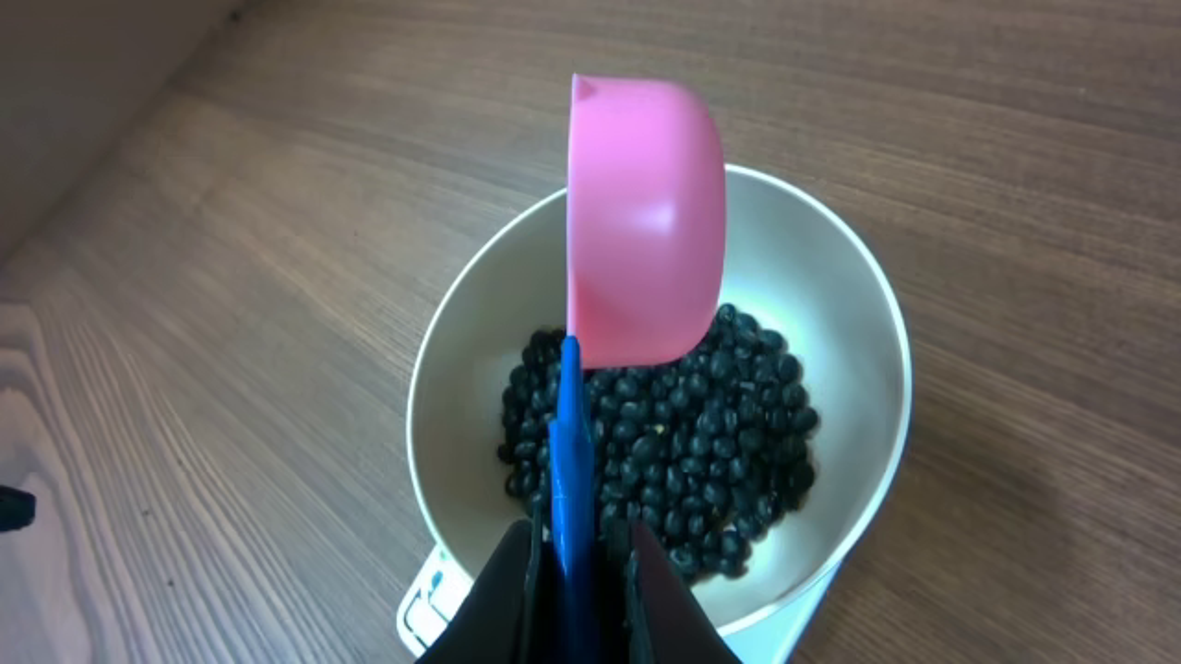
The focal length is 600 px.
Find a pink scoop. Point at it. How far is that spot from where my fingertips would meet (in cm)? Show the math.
Where the fingertips would meet: at (583, 550), depth: about 9.5 cm
Pink scoop: at (646, 194), depth: about 13.0 cm
Forward = object depth - fingertip depth = 13.0 - 9.5 = 3.5 cm
Right of the fingertips: about 1.4 cm
Down from the fingertips: about -6.4 cm
Distance = sqrt(forward^2 + right^2 + down^2) = sqrt(3.5^2 + 1.4^2 + (-6.4)^2) = 7.4 cm
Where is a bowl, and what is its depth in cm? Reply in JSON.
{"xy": [801, 275], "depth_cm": 22.0}
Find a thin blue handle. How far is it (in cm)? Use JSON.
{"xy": [572, 449], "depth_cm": 8.8}
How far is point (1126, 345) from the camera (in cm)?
23.4
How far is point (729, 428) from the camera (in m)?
0.223
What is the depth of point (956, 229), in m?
0.278
